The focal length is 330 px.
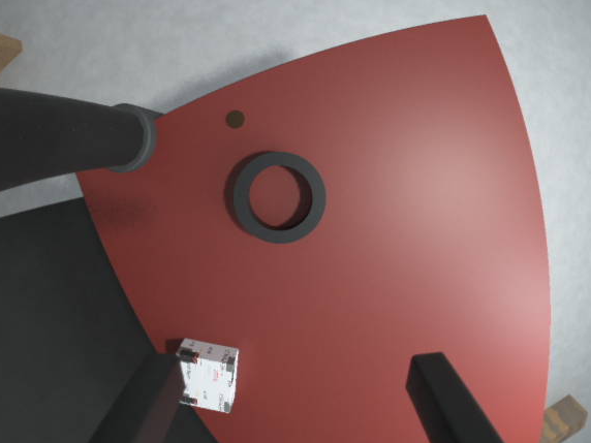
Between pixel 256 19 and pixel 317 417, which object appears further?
pixel 256 19

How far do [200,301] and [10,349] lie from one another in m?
0.367

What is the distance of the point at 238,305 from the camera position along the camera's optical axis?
0.425 meters

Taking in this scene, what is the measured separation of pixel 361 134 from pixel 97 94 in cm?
123.3

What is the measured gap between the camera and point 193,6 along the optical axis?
105.1 cm

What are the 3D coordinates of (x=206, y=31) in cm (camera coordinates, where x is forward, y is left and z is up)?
(107.3, 33.9, 72.2)

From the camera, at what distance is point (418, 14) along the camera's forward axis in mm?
1044

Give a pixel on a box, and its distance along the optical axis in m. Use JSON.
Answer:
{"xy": [208, 374], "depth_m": 0.401}

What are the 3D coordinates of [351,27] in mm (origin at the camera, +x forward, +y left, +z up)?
(1064, -207, 724)

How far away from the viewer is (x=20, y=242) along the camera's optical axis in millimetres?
477

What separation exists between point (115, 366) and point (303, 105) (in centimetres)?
67.5

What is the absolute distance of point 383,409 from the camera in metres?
0.459

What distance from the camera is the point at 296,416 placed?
0.463 meters

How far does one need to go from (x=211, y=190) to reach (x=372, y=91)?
232 millimetres

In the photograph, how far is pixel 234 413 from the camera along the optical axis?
0.464m

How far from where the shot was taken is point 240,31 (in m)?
1.073

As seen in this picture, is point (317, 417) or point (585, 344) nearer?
point (317, 417)

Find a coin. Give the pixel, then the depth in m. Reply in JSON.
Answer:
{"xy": [235, 119], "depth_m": 0.378}
